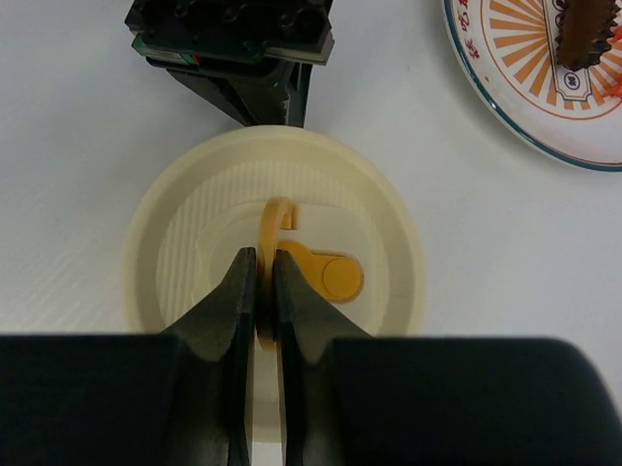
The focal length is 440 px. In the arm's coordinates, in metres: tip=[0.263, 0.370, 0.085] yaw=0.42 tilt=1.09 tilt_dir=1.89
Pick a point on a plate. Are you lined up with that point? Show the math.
Plate: pixel (200, 210)
Going straight down, the gripper lands at: (265, 260)
Error right in the image ≈ -0.022 m
Error up in the image ≈ 0.020 m
Image right, in the arm's axes = (cos(yaw), sin(yaw)) = (cos(0.42), sin(0.42)) = (0.913, 0.408)
Image up, in the arm's axes = (-sin(yaw), cos(yaw)) = (-0.408, 0.913)
Move = error right × image right + error up × image up = -0.022 × (0.913, 0.408) + 0.020 × (-0.408, 0.913) = (-0.028, 0.009) m
Target = tip + move = (0.263, 0.370) + (-0.028, 0.009) = (0.235, 0.379) m
Length of the move = √((-0.028)² + 0.009²) = 0.029 m
Lined up (within 0.02 m)? 0.029 ≥ 0.02, so no
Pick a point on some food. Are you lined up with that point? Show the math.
Food: pixel (591, 10)
Going straight down, the gripper lands at: (265, 260)
Error right in the image ≈ 0.215 m
Error up in the image ≈ 0.161 m
Image right, in the arm's axes = (cos(yaw), sin(yaw)) = (cos(0.42), sin(0.42)) = (0.913, 0.408)
Image up, in the arm's axes = (-sin(yaw), cos(yaw)) = (-0.408, 0.913)
Move = error right × image right + error up × image up = 0.215 × (0.913, 0.408) + 0.161 × (-0.408, 0.913) = (0.131, 0.235) m
Target = tip + move = (0.263, 0.370) + (0.131, 0.235) = (0.394, 0.605) m
Length of the move = √(0.131² + 0.235²) = 0.269 m
Lined up (within 0.02 m)? 0.269 ≥ 0.02, so no
